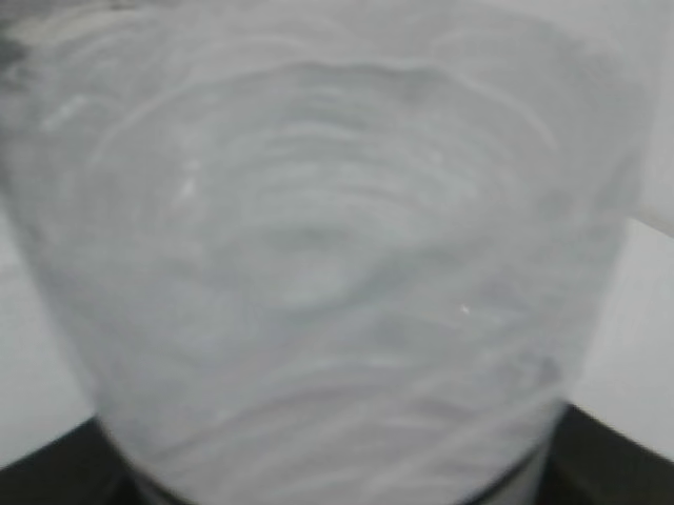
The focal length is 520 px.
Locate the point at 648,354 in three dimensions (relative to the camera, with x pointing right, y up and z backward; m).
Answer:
(0.192, -0.075, -0.324)

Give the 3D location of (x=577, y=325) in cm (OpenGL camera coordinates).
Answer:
(15.8, -6.1, -34.6)

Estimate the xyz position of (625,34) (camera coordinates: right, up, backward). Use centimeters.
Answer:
(21.9, 15.3, -40.0)

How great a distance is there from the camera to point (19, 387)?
0.32 m

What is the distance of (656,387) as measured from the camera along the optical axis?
11.96 inches

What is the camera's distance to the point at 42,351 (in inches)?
13.28

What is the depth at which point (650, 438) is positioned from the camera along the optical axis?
27.8 cm

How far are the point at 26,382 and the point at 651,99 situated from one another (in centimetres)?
48.3

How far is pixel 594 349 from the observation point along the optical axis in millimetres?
329

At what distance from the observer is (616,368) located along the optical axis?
0.32 metres

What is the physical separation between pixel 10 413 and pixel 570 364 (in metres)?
0.33

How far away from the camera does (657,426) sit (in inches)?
11.15

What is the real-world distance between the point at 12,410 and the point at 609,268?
41.1 centimetres

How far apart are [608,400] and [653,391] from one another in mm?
29

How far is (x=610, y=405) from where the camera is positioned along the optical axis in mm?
295

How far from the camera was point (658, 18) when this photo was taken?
374mm
